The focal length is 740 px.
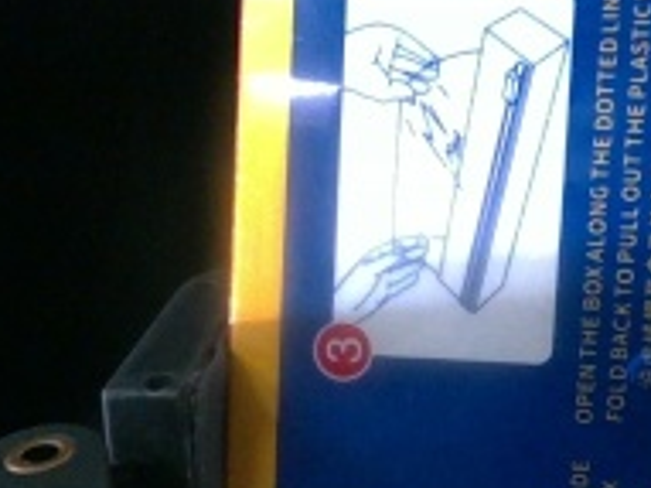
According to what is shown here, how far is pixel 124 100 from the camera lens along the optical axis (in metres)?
0.919

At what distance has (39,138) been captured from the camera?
893 millimetres

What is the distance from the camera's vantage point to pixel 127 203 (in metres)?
0.939

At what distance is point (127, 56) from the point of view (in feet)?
2.995

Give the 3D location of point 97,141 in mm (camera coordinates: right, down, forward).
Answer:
(-271, -121, 916)

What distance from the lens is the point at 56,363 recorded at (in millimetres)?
945

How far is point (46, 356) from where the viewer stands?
0.940m

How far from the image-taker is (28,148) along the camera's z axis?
89.1cm

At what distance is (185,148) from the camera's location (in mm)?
950

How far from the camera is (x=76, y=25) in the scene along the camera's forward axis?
89.0 centimetres
